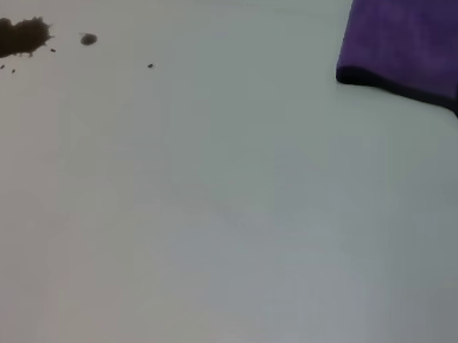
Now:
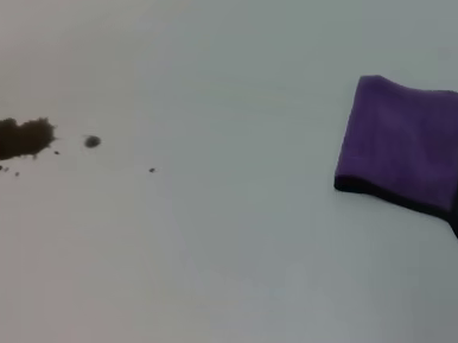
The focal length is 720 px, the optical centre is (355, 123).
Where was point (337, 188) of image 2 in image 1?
[339, 80]
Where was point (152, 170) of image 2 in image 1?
[150, 66]
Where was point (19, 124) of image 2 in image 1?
[14, 23]
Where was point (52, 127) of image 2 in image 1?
[47, 26]
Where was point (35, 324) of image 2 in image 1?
[36, 213]
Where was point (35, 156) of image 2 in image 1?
[30, 53]
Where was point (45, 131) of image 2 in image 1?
[40, 30]
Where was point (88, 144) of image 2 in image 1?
[84, 41]
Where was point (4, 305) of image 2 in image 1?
[4, 195]
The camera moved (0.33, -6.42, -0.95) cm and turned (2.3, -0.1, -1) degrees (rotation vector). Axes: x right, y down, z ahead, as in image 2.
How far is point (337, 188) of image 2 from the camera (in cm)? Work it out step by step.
Same point in image 1: (339, 80)
Lens distortion: small
Without the rotation = (339, 80) rotated by (-2.3, 0.1, 1) degrees = (341, 109)
Parallax in y = 109 − 188 = -79 px
Pixels from centre = 109 − 123 = -14 px
Depth = (focal length × move down − pixels from centre × move ahead) ÷ parallax = (720 × (-6.42) − (-14) × (-0.95)) ÷ (-79) = (-4622.4 − 13.3) ÷ (-79) = -4635.7 ÷ (-79) = 58.7 cm
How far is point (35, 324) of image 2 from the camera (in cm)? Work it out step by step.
Same point in image 1: (36, 213)
Lens distortion: small
Without the rotation = (36, 213) rotated by (-2.3, 0.1, 1) degrees = (34, 237)
Parallax in y = 237 − 324 = -87 px
Pixels from centre = 237 − 123 = 114 px
Depth = (focal length × move down − pixels from centre × move ahead) ÷ parallax = (720 × (-6.42) − 114 × (-0.95)) ÷ (-87) = (-4622.4 − (-108.3)) ÷ (-87) = -4514.1 ÷ (-87) = 51.9 cm
